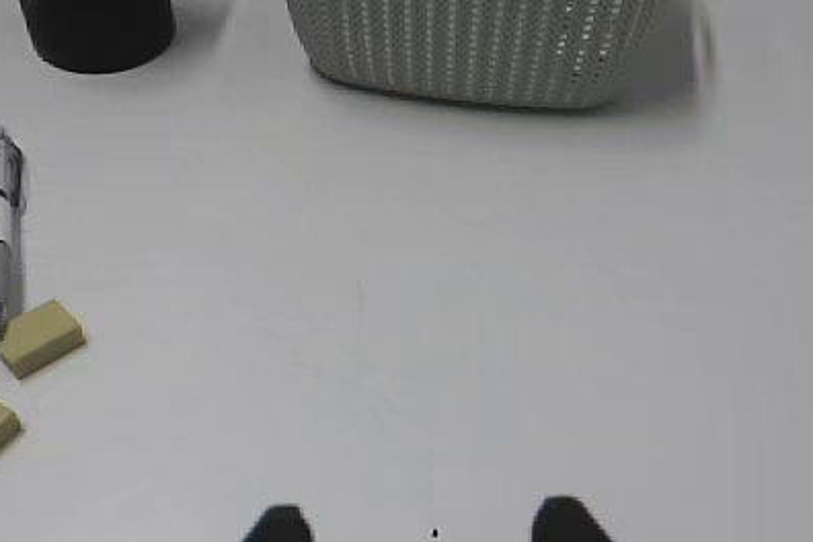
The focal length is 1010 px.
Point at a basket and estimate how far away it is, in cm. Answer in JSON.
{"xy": [504, 11], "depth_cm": 46.6}
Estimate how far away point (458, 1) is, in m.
0.463
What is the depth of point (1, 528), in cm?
36.1
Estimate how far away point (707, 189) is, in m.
0.487
